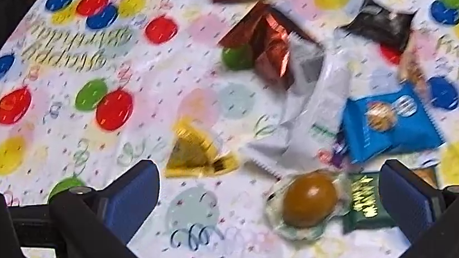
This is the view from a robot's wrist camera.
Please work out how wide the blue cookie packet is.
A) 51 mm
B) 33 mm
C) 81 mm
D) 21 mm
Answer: A
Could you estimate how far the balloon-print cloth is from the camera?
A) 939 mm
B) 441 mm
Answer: B
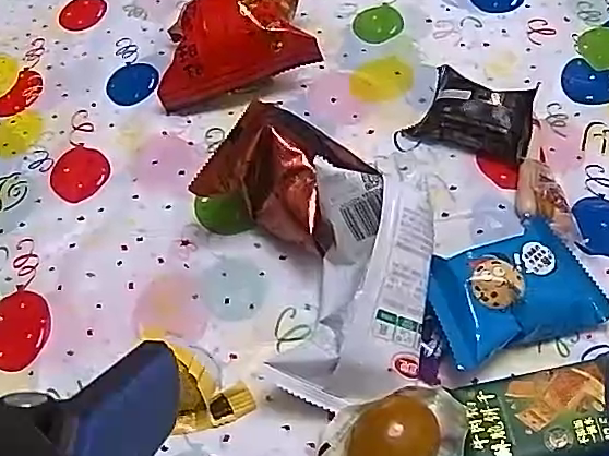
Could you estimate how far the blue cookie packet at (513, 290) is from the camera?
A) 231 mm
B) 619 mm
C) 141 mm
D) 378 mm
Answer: D
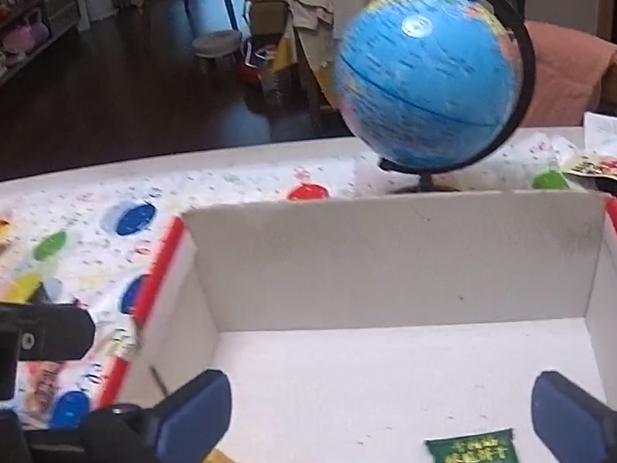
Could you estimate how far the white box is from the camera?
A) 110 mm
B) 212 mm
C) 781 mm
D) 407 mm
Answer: D
